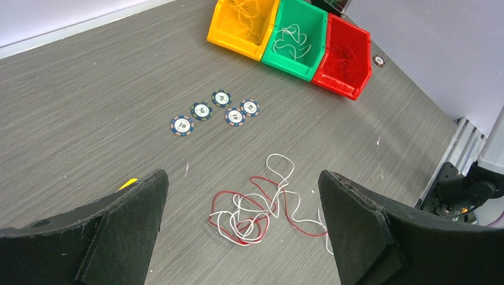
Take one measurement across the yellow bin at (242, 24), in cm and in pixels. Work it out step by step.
Physical size ≈ 12.2 cm
Opposite edges: (213, 15), (272, 31)
Size in pixels = √((272 - 213)² + (31 - 15)²) = 61 px
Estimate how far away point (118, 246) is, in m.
0.089
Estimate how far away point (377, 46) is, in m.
0.762
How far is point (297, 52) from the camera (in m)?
0.618
